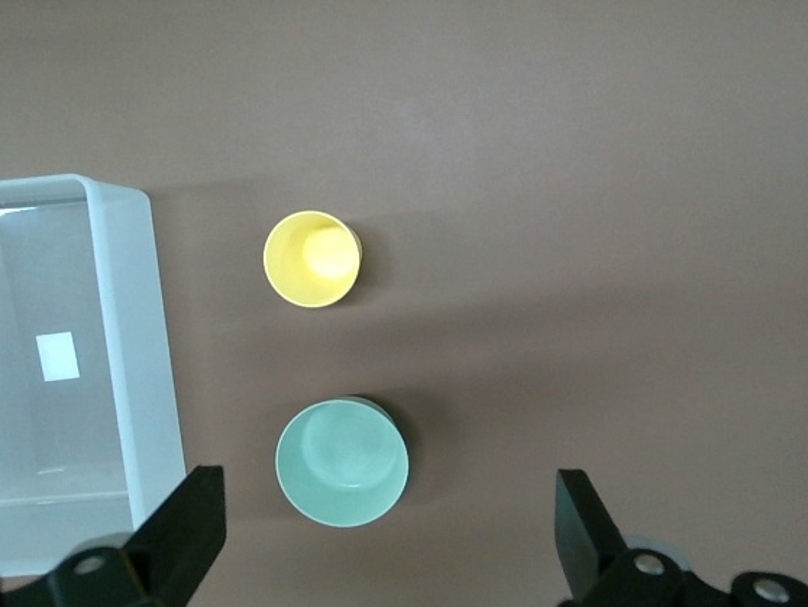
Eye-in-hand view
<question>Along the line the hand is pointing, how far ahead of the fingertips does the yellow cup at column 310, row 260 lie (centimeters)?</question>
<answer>36.3 cm or so.</answer>
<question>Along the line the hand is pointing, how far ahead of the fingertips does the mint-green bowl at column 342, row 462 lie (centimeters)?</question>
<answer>37.1 cm or so.</answer>
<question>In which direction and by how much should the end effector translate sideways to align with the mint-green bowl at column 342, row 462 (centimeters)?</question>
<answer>Around 7.5 cm left.</answer>
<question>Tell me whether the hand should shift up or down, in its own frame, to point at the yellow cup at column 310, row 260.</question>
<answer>The gripper should go up.</answer>
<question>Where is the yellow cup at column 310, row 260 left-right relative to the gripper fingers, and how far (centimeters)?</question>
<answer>Should be 10.0 cm left.</answer>
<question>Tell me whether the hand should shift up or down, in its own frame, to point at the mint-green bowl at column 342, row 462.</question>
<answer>Move the gripper down.</answer>
